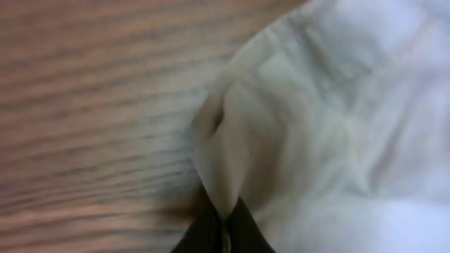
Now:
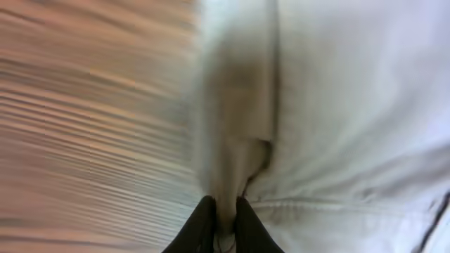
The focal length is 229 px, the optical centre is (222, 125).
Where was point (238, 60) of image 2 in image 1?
out of view
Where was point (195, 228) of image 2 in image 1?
on the gripper
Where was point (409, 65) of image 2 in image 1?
out of view
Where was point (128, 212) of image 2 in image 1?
out of view
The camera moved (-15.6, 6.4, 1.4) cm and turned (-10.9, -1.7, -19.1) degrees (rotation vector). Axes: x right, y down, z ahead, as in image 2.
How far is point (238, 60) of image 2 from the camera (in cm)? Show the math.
In image 1: out of view, so can't triangulate
Depth ≈ 10.7 cm
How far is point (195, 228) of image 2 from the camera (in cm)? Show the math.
In image 1: it moves with the camera, so can't triangulate
Depth ≈ 6.5 cm
